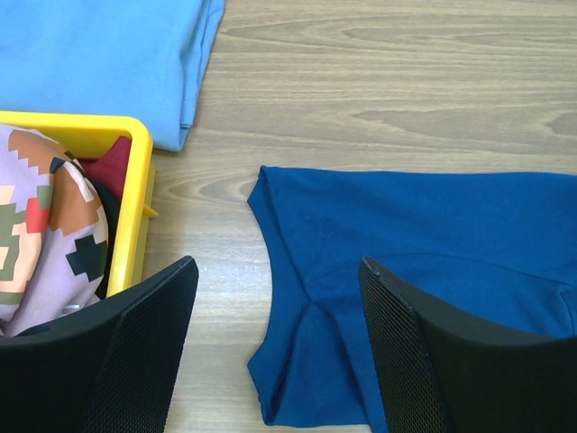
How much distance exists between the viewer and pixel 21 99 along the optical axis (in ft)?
0.976

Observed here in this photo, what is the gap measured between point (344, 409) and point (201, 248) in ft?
0.570

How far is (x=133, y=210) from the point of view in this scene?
246mm

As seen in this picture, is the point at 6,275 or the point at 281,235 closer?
the point at 6,275

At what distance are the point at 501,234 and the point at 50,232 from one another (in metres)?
0.343

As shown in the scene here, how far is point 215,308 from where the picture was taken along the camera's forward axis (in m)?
0.293

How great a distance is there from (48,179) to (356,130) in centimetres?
24.9

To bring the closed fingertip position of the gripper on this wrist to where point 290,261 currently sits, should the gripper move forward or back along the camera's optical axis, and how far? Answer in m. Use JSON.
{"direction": "forward", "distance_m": 0.151}

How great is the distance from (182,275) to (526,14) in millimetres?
442

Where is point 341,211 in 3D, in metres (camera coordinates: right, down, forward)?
(0.043, -0.008, 0.306)

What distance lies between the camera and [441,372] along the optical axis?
69 millimetres

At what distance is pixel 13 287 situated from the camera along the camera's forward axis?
0.197 meters

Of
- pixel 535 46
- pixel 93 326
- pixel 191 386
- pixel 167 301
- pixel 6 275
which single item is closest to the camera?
pixel 93 326

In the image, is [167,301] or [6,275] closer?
[167,301]

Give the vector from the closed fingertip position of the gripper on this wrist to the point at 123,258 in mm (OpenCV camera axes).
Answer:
(-107, 7, 88)

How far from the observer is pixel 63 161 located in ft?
0.706

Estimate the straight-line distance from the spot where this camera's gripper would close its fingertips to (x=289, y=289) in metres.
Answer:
0.151

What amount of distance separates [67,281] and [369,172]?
24.3 centimetres

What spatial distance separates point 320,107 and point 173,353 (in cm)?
27.5

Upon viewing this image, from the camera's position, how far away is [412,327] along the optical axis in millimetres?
85

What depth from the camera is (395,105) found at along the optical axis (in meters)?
0.340

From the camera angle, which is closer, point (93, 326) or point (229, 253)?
point (93, 326)

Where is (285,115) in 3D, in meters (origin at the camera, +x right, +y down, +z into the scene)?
(-0.005, -0.099, 0.335)

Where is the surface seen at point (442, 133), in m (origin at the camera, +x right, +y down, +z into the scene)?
(0.144, -0.083, 0.334)

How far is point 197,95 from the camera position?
0.334 meters

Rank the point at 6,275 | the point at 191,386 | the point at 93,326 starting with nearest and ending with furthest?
1. the point at 93,326
2. the point at 6,275
3. the point at 191,386

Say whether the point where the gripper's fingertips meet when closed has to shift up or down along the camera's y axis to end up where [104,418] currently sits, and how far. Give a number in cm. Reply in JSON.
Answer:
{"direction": "down", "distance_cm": 2.5}
